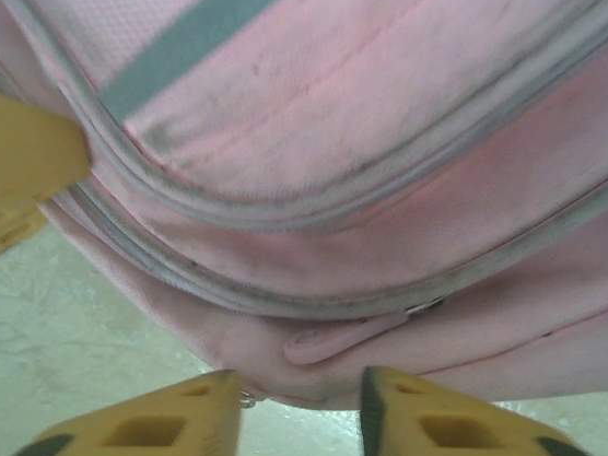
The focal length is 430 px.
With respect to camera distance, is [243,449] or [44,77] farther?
[243,449]

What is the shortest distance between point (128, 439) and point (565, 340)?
0.366 feet

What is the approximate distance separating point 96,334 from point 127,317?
0.97 inches

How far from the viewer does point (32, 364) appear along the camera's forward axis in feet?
0.851

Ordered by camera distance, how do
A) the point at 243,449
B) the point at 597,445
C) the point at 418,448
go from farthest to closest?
1. the point at 243,449
2. the point at 597,445
3. the point at 418,448

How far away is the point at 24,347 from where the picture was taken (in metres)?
0.261

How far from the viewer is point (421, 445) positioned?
6.1 cm

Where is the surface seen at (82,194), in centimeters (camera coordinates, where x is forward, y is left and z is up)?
(12.1, 6.3, 1.0)

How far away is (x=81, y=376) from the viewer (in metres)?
0.246

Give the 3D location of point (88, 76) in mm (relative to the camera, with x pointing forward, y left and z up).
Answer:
(106, 53, 38)

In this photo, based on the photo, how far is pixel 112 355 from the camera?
23.9 cm

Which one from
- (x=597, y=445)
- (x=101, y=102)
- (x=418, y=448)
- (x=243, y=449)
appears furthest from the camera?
(x=243, y=449)

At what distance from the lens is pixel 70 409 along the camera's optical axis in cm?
25.0

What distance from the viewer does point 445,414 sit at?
0.071m

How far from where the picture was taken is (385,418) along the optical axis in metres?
0.070

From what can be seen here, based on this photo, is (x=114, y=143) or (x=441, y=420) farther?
(x=114, y=143)

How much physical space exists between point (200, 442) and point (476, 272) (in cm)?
8.3

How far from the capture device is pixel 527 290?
0.118 meters

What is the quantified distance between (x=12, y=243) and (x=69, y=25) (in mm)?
65

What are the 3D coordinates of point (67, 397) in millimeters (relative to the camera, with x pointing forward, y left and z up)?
(251, 140, -100)

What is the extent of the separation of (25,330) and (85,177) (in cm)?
19.3

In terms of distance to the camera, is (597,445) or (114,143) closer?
(114,143)

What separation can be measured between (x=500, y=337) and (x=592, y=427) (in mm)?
85
